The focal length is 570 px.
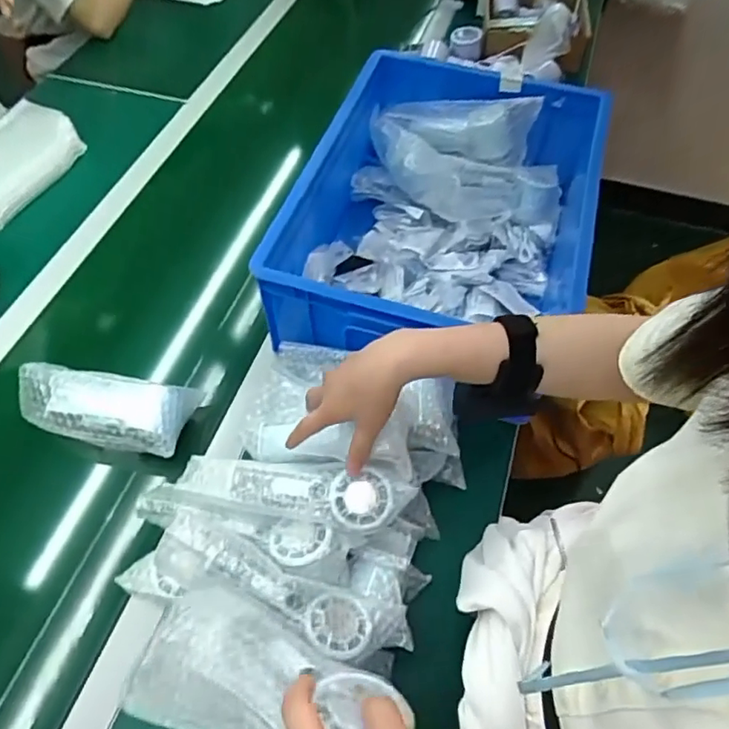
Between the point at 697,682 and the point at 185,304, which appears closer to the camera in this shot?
the point at 697,682

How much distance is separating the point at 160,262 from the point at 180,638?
1.27 m

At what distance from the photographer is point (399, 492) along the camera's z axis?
494 millimetres

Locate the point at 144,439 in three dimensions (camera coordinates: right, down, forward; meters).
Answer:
(-0.239, 0.081, 0.618)

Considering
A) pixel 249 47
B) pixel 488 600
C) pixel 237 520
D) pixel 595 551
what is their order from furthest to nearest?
pixel 249 47 > pixel 237 520 > pixel 488 600 > pixel 595 551

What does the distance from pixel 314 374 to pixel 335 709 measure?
1.199ft

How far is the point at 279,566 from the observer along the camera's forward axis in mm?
480

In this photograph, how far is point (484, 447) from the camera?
0.67 metres

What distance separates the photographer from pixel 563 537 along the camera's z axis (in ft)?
1.44

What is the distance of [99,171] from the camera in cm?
108.7

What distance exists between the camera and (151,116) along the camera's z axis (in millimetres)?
1070

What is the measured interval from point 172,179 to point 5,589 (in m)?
0.93

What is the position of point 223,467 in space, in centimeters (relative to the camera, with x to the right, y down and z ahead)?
(-13.1, 9.6, 53.1)

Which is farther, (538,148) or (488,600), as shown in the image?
(538,148)

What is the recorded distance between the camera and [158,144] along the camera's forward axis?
38.93 inches

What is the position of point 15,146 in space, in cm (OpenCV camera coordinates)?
(-54.1, -33.8, 88.6)

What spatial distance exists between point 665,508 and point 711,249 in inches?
68.24

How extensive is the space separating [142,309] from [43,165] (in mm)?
614

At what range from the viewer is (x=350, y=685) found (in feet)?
1.09

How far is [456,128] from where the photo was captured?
0.80 metres

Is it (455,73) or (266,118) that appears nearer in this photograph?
(455,73)

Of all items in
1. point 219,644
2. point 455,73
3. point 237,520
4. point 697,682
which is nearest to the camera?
point 697,682

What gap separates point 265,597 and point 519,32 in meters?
1.08
